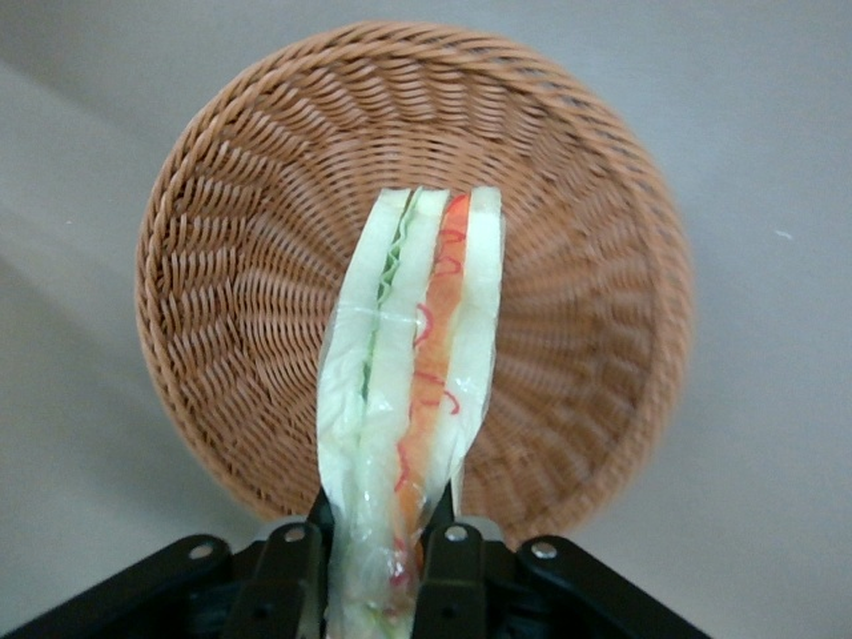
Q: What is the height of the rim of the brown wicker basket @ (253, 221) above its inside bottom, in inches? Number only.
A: 1.7
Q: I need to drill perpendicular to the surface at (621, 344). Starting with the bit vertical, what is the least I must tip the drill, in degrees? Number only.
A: 59
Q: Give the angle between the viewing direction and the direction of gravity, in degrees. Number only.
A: 16
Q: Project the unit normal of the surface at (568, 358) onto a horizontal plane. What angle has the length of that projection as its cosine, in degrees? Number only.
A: 79
